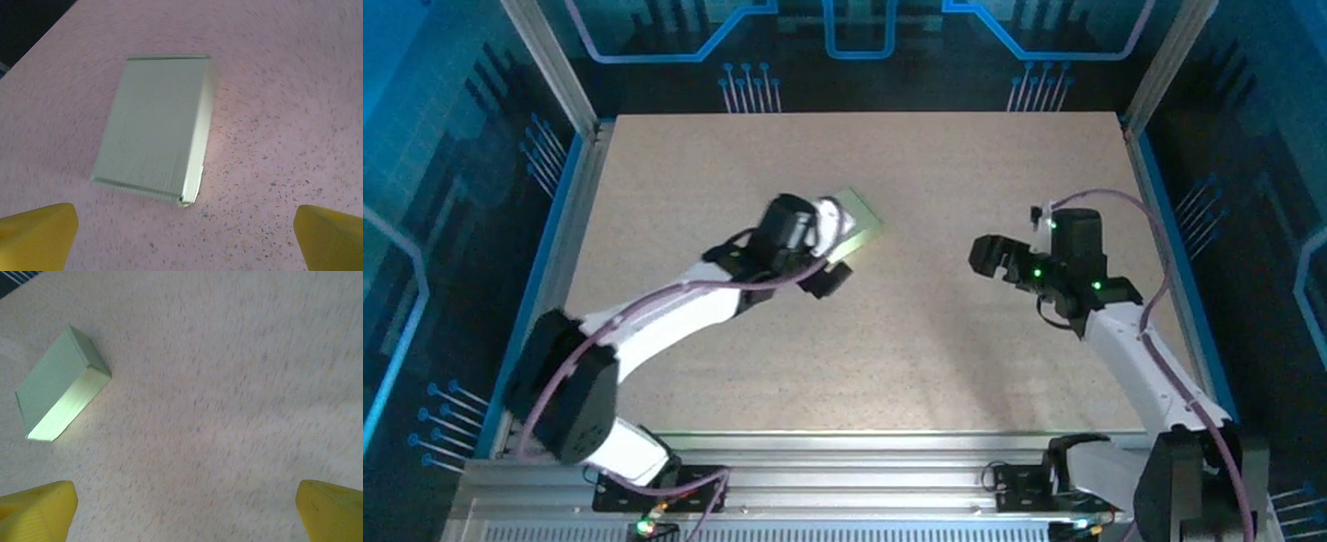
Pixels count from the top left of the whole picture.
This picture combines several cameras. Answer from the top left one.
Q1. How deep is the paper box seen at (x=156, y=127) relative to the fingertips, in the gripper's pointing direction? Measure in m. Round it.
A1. 0.13

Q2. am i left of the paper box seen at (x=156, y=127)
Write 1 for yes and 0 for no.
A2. 0

